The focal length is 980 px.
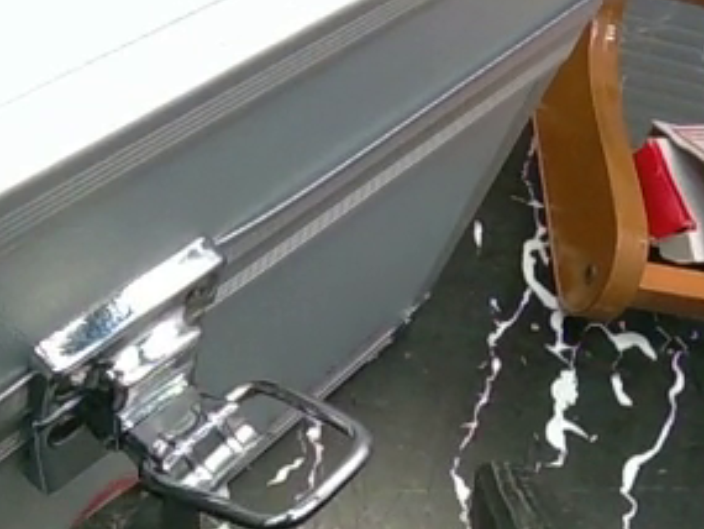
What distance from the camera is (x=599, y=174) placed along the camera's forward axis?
0.301 meters

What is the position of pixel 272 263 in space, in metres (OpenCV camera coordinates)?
(-0.013, 0.000, 0.160)

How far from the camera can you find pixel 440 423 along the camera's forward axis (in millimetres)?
276

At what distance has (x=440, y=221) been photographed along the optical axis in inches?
9.04

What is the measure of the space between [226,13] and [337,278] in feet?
0.293

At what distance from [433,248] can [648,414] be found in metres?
0.103

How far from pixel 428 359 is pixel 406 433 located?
0.089 feet

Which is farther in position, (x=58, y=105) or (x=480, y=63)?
(x=480, y=63)

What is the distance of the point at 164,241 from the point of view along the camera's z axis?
124 millimetres

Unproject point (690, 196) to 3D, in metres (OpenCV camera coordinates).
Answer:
(0.112, -0.022, 0.322)

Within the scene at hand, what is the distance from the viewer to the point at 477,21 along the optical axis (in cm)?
15.5

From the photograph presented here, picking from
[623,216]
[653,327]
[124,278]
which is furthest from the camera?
[653,327]

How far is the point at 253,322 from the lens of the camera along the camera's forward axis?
0.175m

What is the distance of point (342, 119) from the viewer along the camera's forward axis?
0.462ft

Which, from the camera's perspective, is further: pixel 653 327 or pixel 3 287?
pixel 653 327

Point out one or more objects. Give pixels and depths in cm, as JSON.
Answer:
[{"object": "chrome latch", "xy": [201, 416], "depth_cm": 13.3}]

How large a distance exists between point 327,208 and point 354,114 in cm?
2.3

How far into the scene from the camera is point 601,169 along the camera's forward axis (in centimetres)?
30.1
